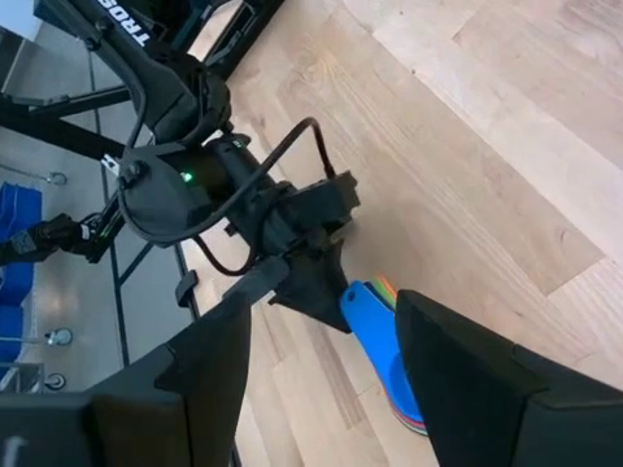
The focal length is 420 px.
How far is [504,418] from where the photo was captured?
64 mm

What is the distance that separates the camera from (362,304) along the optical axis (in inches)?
14.09

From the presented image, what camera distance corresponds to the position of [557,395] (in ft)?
0.193

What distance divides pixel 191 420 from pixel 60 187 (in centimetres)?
406.6

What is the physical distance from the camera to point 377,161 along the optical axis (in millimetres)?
456

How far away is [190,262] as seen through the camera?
64.7 centimetres

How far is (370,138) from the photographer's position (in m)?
0.470

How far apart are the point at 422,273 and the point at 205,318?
0.332 meters

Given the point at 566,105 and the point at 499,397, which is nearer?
the point at 499,397

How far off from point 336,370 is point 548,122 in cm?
29.3

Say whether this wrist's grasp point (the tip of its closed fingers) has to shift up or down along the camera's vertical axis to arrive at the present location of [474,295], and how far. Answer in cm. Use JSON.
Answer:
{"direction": "down", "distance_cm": 3.2}

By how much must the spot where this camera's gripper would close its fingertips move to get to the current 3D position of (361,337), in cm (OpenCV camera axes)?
(3.8, 6.7, 24.0)

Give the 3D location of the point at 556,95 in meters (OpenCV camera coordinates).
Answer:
(0.198, -0.112, 0.354)

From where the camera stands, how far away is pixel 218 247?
1.998ft

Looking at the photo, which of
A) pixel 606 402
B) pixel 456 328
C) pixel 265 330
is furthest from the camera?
pixel 265 330

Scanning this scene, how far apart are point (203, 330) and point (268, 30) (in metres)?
0.669

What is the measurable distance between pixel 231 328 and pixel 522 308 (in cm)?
31.1

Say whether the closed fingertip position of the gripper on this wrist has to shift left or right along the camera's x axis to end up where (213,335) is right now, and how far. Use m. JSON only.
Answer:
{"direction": "left", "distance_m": 0.020}

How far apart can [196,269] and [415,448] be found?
399 mm

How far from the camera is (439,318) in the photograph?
8.8 cm

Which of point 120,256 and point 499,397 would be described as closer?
point 499,397

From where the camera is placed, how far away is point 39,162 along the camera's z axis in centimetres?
388.6

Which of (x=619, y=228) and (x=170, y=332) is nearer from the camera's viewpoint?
(x=619, y=228)

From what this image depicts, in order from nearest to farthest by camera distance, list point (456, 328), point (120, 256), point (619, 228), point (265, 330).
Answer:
point (456, 328)
point (619, 228)
point (265, 330)
point (120, 256)

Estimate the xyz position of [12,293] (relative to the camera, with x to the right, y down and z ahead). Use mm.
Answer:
(-2236, 451, 2938)

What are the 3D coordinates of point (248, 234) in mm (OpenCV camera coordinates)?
(-56, 1, 368)

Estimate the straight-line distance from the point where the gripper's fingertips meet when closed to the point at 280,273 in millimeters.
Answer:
210
